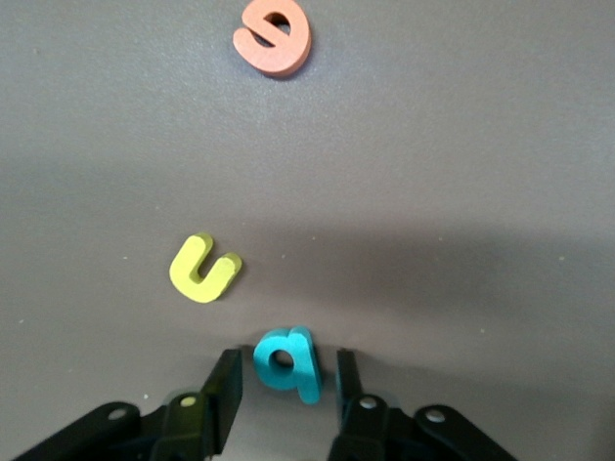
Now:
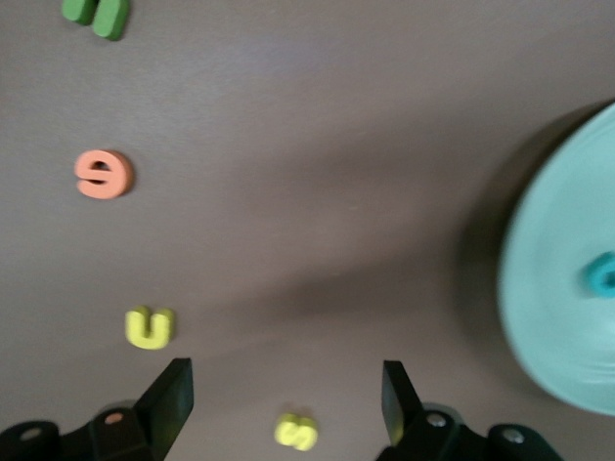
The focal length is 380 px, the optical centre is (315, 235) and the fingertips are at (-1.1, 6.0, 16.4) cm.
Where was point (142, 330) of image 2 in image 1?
[193, 269]
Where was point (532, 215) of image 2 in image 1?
out of view
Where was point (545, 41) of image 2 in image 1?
out of view
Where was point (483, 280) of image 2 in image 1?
out of view
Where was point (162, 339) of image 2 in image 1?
[213, 292]
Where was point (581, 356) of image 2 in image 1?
out of view
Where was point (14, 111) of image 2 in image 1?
out of view
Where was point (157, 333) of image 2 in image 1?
[210, 281]
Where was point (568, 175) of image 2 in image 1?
out of view
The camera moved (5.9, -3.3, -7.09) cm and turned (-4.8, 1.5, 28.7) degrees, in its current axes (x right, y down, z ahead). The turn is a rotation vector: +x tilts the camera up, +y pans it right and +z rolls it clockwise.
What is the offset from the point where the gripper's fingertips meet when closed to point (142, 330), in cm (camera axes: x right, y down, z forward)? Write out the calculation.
Same point in image 1: (193, 269)
Lens distortion: small
With the camera's turn undone = (193, 269) rotated by (4.8, -1.5, -28.7) degrees = (207, 295)
Disparity in x = 207 - 142 = 65 px
Pixels from centre = 207 - 315 = -108 px
Depth = (focal length × move right - pixels from centre × move ahead) / disparity = (380 × 5.9 - (-108) × (-7.09)) / 65 = (2242 - 765.72) / 65 = 1476.28 / 65 = 22.7 cm
Right of the camera = (x - centre x) × depth / focal length = (142 - 315) × 22.7 / 380 = -10.3 cm
Down from the camera = (y - centre y) × depth / focal length = (330 - 235) × 22.7 / 380 = 5.7 cm
From the fingertips = (right, down, depth) - fingertips = (-10.3, 5.7, 22.7) - (-1.1, 6.0, 16.4) = (-9.2, -0.3, 6.3) cm
Between the fingers? no
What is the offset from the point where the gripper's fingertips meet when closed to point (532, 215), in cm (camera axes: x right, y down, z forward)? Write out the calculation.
Same point in image 1: out of view, so can't triangulate
Depth ≈ 20.1 cm
Right of the camera = (x - centre x) × depth / focal length = (532 - 315) × 20.1 / 380 = 11.5 cm
Down from the camera = (y - centre y) × depth / focal length = (215 - 235) × 20.1 / 380 = -1.1 cm
From the fingertips = (right, down, depth) - fingertips = (11.5, -1.1, 20.1) - (-1.1, 6.0, 16.4) = (12.6, -7.1, 3.7) cm
Between the fingers? no
